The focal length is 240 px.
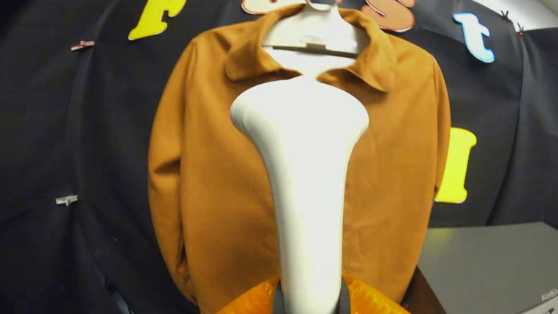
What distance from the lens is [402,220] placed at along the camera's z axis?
0.275 meters

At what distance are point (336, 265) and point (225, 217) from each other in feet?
0.720

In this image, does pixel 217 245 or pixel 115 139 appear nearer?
pixel 217 245

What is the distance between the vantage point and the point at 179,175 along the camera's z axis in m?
0.330

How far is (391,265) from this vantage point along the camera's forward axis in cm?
27.7

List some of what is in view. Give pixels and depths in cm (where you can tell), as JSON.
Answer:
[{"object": "grey cabinet", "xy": [500, 269], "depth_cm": 22.0}, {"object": "brown-orange jacket", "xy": [205, 173], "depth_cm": 30.4}, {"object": "white garment steamer", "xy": [307, 195], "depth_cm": 10.5}, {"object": "pale hanger", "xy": [314, 34]}]

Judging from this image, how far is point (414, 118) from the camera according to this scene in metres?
0.273

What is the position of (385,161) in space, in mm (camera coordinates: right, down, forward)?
(130, 5, 277)

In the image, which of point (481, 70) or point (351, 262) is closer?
point (351, 262)

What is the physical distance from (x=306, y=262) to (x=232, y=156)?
214 millimetres

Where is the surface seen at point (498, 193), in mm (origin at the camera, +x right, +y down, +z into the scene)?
(952, 164, 721)

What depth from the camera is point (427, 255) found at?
0.316 m

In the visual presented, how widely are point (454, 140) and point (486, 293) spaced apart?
2.314 feet

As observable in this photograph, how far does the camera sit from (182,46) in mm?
744

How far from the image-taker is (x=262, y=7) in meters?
0.718

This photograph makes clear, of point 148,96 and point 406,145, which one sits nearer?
point 406,145

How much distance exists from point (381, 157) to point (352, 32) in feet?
0.723

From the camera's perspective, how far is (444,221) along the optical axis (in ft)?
2.465
